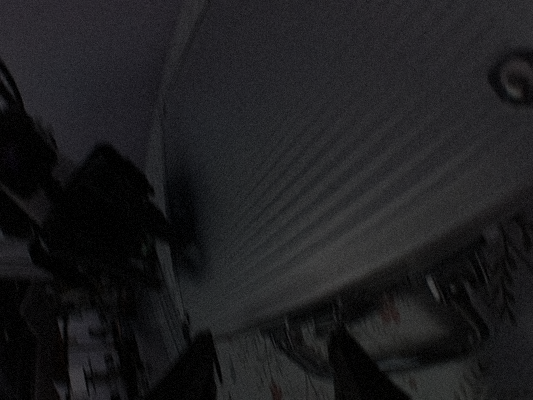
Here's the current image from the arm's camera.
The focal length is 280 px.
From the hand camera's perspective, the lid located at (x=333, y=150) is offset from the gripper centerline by 6.9 cm up.
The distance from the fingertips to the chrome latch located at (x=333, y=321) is 2.4 cm.
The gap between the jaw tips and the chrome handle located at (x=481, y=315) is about 7.2 cm.
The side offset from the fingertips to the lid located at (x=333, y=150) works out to 1.4 cm right.
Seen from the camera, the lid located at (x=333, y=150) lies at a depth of 6.6 cm.
